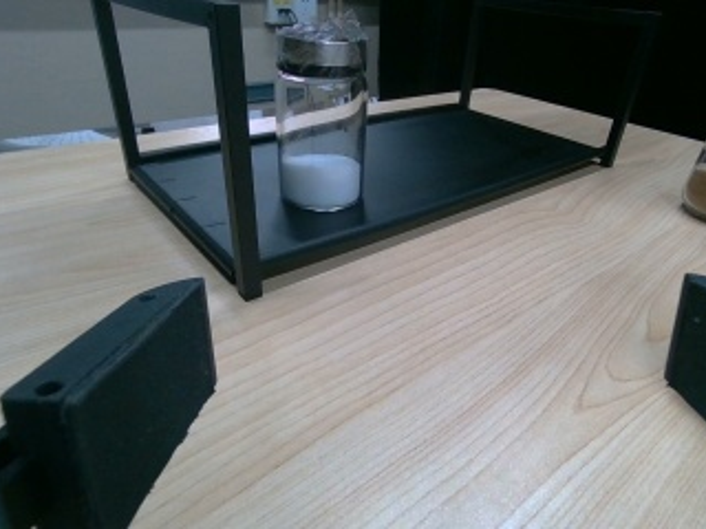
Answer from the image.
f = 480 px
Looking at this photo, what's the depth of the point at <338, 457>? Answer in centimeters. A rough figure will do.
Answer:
It's roughly 19 centimeters from the lens.
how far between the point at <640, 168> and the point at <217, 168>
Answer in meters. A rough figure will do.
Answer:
I get 0.43 meters.
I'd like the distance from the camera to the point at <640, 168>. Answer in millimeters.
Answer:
Somewhere near 492 millimeters.
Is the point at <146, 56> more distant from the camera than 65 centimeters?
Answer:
Yes.
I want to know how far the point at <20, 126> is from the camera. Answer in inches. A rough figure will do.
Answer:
That's 57 inches.
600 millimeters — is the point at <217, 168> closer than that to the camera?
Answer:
Yes.
